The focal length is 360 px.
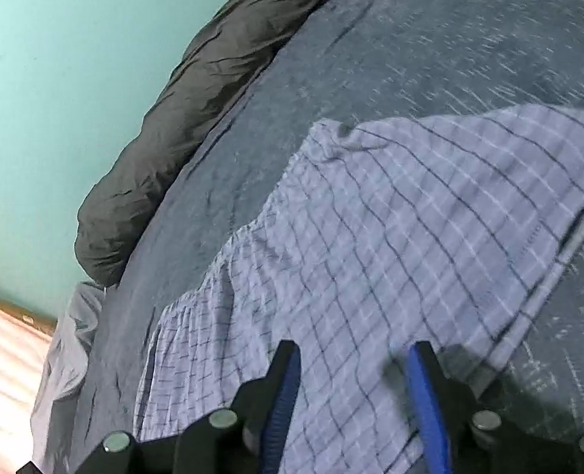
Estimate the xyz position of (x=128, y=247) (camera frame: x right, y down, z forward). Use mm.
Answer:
(-524, 25, 1069)

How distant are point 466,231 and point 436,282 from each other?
2.4 centimetres

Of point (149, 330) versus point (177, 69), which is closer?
point (149, 330)

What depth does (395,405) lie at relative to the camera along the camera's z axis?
0.414 ft

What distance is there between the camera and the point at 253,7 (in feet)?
2.313

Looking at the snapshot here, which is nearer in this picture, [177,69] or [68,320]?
[177,69]

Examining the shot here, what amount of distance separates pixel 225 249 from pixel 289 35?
1.956ft

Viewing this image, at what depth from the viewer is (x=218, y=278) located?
1.058 ft

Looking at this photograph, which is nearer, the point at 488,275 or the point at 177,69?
the point at 488,275

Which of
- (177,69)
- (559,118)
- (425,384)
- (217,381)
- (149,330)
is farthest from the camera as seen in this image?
(177,69)

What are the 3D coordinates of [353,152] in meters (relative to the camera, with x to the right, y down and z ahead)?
(0.040, -0.056, 0.233)

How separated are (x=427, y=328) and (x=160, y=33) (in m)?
1.184

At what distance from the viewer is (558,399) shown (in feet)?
0.251

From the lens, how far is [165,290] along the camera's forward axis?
524 mm

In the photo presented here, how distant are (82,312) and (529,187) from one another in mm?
1575

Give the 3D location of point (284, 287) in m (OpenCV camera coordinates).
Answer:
(-0.005, 0.032, 0.230)

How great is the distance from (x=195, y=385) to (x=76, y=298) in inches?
54.15

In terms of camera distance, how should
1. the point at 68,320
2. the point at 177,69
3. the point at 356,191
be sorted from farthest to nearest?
1. the point at 68,320
2. the point at 177,69
3. the point at 356,191

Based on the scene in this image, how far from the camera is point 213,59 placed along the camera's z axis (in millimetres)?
790

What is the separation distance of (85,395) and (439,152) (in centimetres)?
121.9

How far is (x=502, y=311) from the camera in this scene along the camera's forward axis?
0.107 m

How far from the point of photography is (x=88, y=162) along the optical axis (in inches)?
48.41

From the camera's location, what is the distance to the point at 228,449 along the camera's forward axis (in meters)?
0.074
